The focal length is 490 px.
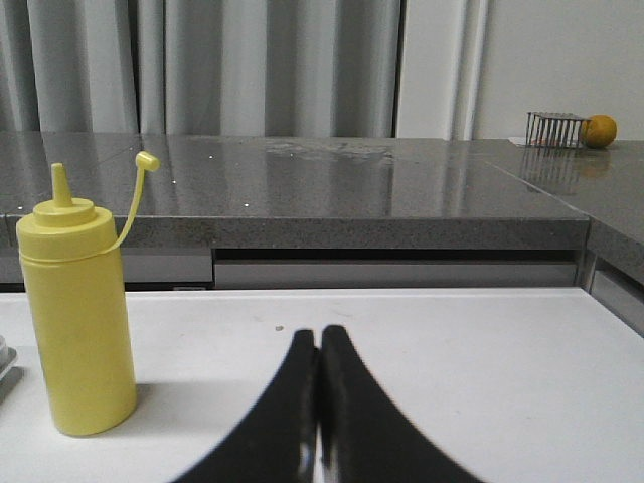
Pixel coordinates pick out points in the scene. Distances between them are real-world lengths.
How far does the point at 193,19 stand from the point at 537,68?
2.621 ft

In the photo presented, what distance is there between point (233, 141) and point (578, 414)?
0.849m

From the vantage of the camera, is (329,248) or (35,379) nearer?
(35,379)

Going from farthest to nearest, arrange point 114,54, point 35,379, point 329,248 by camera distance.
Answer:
point 114,54, point 329,248, point 35,379

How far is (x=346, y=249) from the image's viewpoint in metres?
0.595

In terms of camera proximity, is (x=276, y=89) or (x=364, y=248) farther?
(x=276, y=89)

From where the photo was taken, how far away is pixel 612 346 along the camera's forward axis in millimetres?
508

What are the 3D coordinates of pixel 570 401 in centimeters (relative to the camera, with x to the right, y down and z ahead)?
(21.2, 14.6, 42.2)

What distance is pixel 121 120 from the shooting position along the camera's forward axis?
1131 millimetres

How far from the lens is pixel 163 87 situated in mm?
1122

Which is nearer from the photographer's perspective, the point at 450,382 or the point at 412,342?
the point at 450,382

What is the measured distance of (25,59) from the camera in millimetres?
1098

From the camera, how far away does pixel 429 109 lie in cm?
118.6

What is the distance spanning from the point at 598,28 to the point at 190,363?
3.909 ft

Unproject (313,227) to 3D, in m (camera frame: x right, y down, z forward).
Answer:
(-0.006, -0.002, 0.583)

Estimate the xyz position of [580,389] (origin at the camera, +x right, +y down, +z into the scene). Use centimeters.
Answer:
(22.9, 14.0, 43.8)

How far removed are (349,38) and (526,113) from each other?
0.467 metres

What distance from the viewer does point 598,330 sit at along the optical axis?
53.9 centimetres

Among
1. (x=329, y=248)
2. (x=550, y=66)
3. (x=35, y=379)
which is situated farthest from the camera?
(x=550, y=66)

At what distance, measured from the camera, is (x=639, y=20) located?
116.0 cm

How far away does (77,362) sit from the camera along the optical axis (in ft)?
1.147

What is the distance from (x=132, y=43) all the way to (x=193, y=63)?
13.8cm

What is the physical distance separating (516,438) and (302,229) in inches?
12.13
